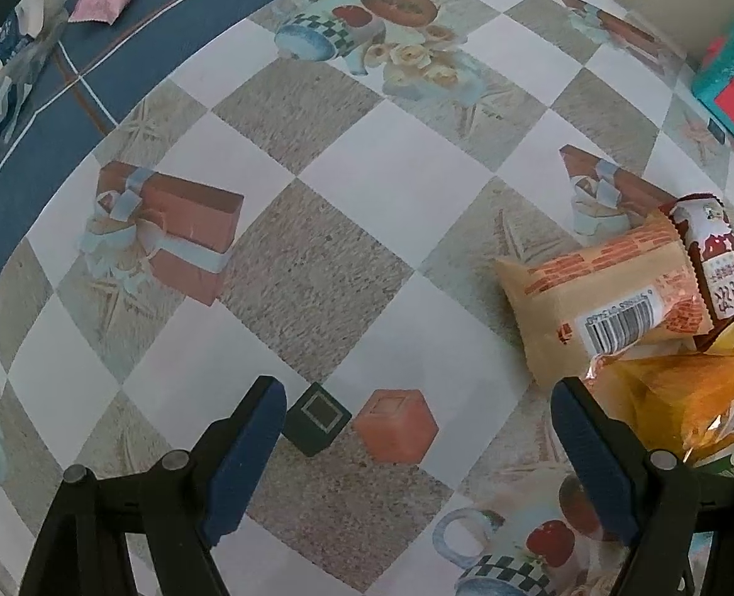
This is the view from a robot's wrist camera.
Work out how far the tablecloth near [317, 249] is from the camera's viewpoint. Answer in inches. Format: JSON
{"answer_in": 6.1}

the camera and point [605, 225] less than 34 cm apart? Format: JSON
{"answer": true}

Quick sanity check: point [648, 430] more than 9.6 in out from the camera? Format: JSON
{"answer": false}

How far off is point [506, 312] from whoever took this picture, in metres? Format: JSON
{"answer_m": 0.152}

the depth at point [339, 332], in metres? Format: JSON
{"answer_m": 0.149}

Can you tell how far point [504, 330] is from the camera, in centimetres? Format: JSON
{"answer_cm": 15.0}

